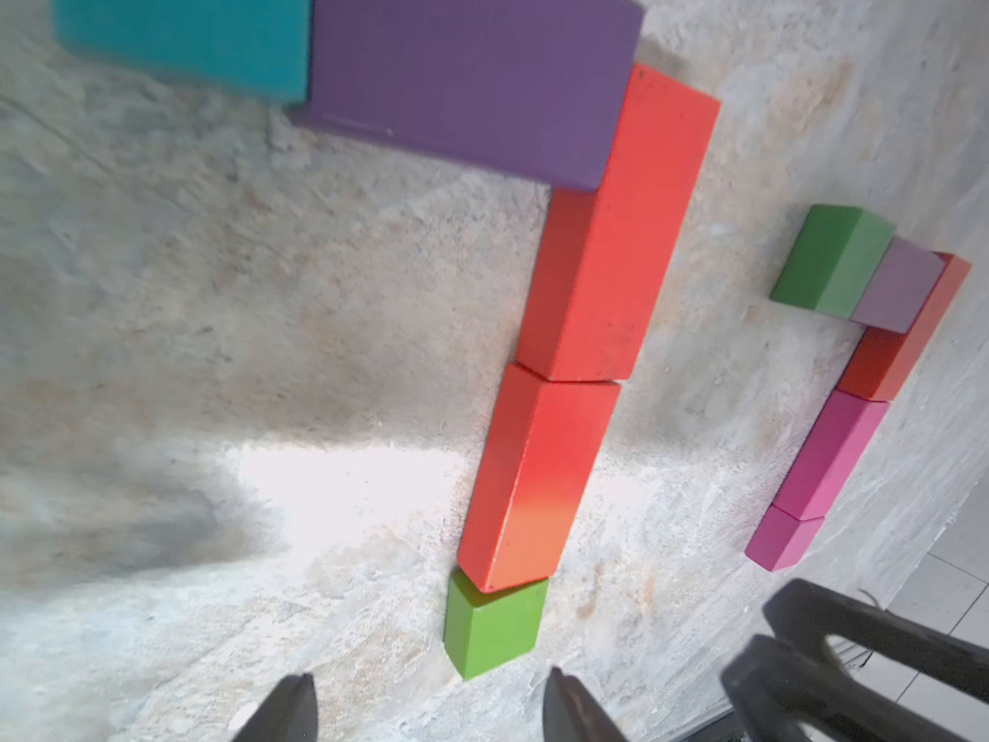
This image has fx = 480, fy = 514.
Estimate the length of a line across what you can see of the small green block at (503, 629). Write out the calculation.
Actual size ≈ 3.1 cm
Opposite edges: (444, 621), (537, 634)
Size in the image = sqrt((537 - 444)^2 + (634 - 621)^2) = 94 px
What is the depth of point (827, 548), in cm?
32.0
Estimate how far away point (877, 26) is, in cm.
13.5
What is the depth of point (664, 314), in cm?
14.2
